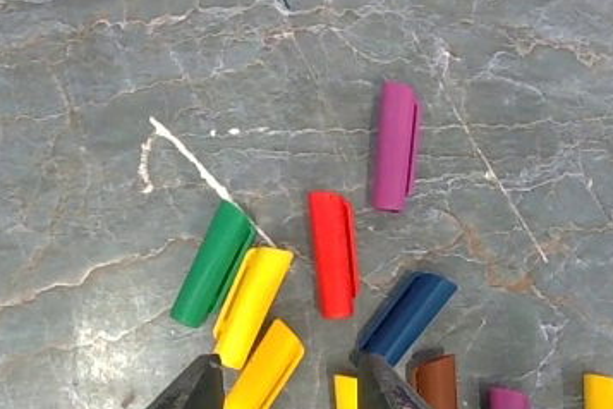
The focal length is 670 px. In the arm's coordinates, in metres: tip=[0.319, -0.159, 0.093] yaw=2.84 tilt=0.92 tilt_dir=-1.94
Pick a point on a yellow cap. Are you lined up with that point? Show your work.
Yellow cap: pixel (263, 268)
Where the gripper would land, going straight down: (272, 353)
Offset right in the image ≈ -0.003 m
Offset up in the image ≈ 0.026 m
Image right, in the arm's axes = (cos(yaw), sin(yaw)) = (cos(2.84), sin(2.84)) = (-0.955, 0.297)
Image up, in the arm's axes = (-sin(yaw), cos(yaw)) = (-0.297, -0.955)
Move = offset right * image right + offset up * image up = -0.003 * (-0.955, 0.297) + 0.026 * (-0.297, -0.955) = (-0.005, -0.026) m
Goal = tip + move = (0.319, -0.159) + (-0.005, -0.026) = (0.314, -0.185) m
Distance to move = sqrt((-0.005)^2 + (-0.026)^2) = 0.026 m
Lined up (within 0.02 m)? 0.026 >= 0.02, so no
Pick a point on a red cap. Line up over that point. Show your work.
Red cap: pixel (332, 212)
Where the gripper would land, going straight down: (272, 353)
Offset right in the image ≈ 0.020 m
Offset up in the image ≈ 0.045 m
Image right, in the arm's axes = (cos(yaw), sin(yaw)) = (cos(2.84), sin(2.84)) = (-0.955, 0.297)
Image up, in the arm's axes = (-sin(yaw), cos(yaw)) = (-0.297, -0.955)
Move = offset right * image right + offset up * image up = 0.020 * (-0.955, 0.297) + 0.045 * (-0.297, -0.955) = (-0.032, -0.037) m
Goal = tip + move = (0.319, -0.159) + (-0.032, -0.037) = (0.287, -0.196) m
Distance to move = sqrt((-0.032)^2 + (-0.037)^2) = 0.049 m
Lined up before the move (within 0.02 m)? 0.049 >= 0.02, so no
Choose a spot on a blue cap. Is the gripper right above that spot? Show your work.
Blue cap: pixel (423, 293)
Where the gripper would land, going straight down: (272, 353)
Offset right in the image ≈ 0.050 m
Offset up in the image ≈ 0.019 m
Image right, in the arm's axes = (cos(yaw), sin(yaw)) = (cos(2.84), sin(2.84)) = (-0.955, 0.297)
Image up, in the arm's axes = (-sin(yaw), cos(yaw)) = (-0.297, -0.955)
Move = offset right * image right + offset up * image up = 0.050 * (-0.955, 0.297) + 0.019 * (-0.297, -0.955) = (-0.053, -0.003) m
Goal = tip + move = (0.319, -0.159) + (-0.053, -0.003) = (0.266, -0.162) m
Distance to move = sqrt((-0.053)^2 + (-0.003)^2) = 0.053 m
Lined up (within 0.02 m)? 0.053 >= 0.02, so no
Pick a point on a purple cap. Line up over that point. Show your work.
Purple cap: pixel (397, 143)
Where the gripper would land, going straight down: (272, 353)
Offset right in the image ≈ 0.042 m
Offset up in the image ≈ 0.068 m
Image right, in the arm's axes = (cos(yaw), sin(yaw)) = (cos(2.84), sin(2.84)) = (-0.955, 0.297)
Image up, in the arm's axes = (-sin(yaw), cos(yaw)) = (-0.297, -0.955)
Move = offset right * image right + offset up * image up = 0.042 * (-0.955, 0.297) + 0.068 * (-0.297, -0.955) = (-0.060, -0.052) m
Goal = tip + move = (0.319, -0.159) + (-0.060, -0.052) = (0.259, -0.211) m
Distance to move = sqrt((-0.060)^2 + (-0.052)^2) = 0.079 m
Lined up before the move (within 0.02 m)? 0.079 >= 0.02, so no
